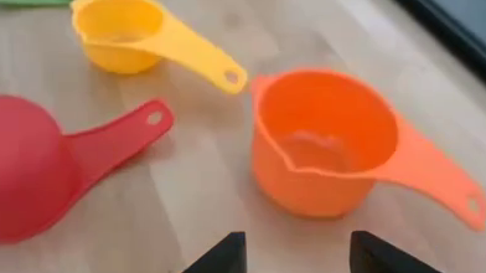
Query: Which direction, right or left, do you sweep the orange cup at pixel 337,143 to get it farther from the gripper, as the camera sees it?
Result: right
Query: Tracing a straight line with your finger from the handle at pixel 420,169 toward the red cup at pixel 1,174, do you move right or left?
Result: left
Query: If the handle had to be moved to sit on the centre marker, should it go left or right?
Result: left
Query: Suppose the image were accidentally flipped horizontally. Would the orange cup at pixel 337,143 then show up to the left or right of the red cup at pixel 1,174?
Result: left
